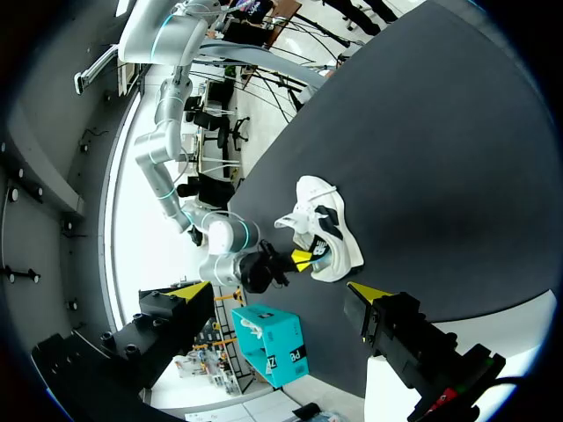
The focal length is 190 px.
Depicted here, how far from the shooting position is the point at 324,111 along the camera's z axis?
0.47 m

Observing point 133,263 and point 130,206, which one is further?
point 130,206

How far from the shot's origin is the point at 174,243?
295.4cm

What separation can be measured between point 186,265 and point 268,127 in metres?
2.66

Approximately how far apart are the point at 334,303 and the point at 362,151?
40.9 centimetres

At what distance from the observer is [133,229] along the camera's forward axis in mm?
2639

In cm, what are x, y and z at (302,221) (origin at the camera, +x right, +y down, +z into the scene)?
(5.1, 1.2, 41.9)

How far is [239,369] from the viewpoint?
9.038 ft

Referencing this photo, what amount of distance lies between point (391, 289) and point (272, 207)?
21.38 inches

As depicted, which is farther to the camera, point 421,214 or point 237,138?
point 237,138

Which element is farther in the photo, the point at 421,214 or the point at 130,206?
the point at 130,206

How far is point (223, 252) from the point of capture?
51.4cm

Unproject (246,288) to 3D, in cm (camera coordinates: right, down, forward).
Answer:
(-7.5, 16.6, 39.5)

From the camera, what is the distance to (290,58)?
1922 millimetres

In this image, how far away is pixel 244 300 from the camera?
44.69 inches

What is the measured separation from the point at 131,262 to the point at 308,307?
3389 millimetres

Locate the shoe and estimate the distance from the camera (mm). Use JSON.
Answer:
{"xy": [325, 229], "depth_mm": 408}

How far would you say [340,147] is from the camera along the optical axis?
43.8cm
